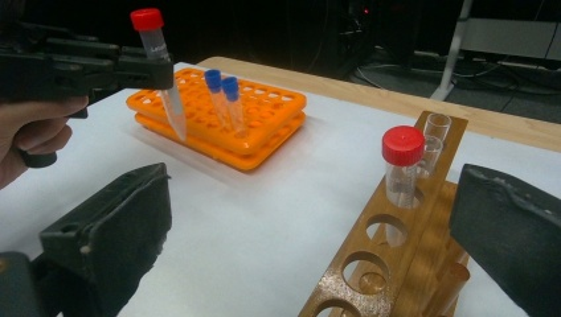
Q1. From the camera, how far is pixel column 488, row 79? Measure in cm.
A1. 161.9 cm

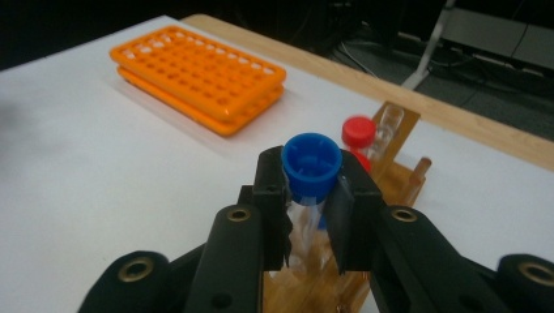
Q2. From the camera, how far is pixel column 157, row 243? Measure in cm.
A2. 26.2 cm

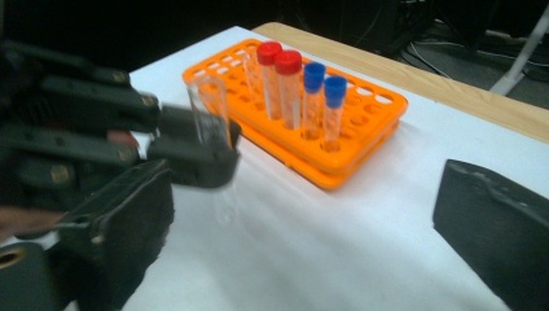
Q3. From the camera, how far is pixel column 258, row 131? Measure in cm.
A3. 29.8 cm

